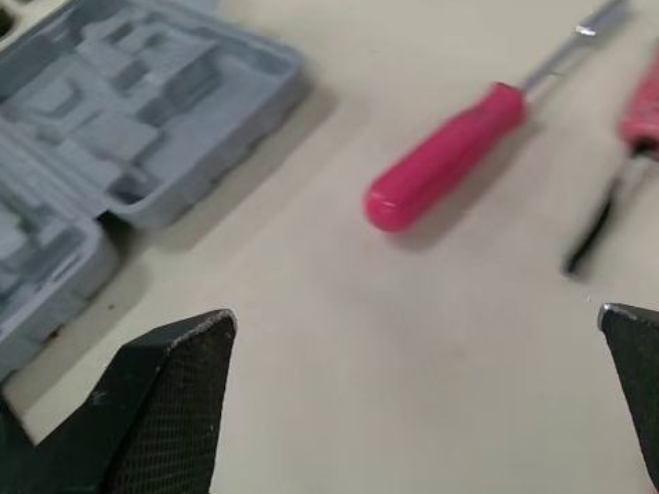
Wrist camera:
For the pink hammer handle at [406, 190], the width is 0.02 m.
